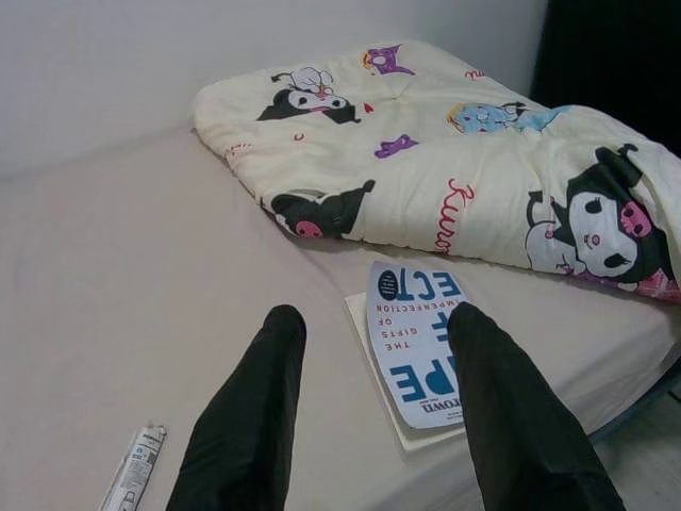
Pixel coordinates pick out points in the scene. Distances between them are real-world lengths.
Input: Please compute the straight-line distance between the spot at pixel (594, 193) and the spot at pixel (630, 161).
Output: I get 56 millimetres.
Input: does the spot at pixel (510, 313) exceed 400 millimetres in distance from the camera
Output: yes
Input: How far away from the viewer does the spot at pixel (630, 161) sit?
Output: That's 517 millimetres.
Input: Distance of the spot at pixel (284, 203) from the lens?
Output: Somewhere near 627 millimetres.
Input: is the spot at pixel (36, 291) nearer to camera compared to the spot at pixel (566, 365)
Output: no
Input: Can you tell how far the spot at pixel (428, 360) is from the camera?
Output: The camera is 459 millimetres from the spot at pixel (428, 360).
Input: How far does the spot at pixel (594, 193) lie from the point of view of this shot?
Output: The camera is 520 millimetres from the spot at pixel (594, 193).
